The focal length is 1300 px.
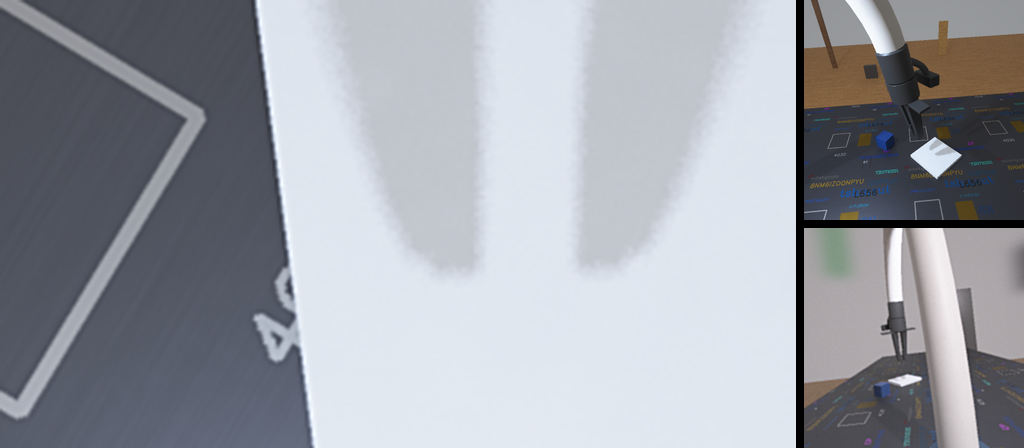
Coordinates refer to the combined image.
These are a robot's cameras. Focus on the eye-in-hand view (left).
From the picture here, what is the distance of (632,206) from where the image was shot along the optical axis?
0.20m

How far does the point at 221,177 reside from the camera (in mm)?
208

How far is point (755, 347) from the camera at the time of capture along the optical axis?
200 mm

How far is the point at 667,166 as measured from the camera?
20.1cm

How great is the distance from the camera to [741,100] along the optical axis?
202 millimetres

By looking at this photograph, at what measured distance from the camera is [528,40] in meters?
0.20

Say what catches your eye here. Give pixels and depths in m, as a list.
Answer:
- tile [602,264]: 0.200 m

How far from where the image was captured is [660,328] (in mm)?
200
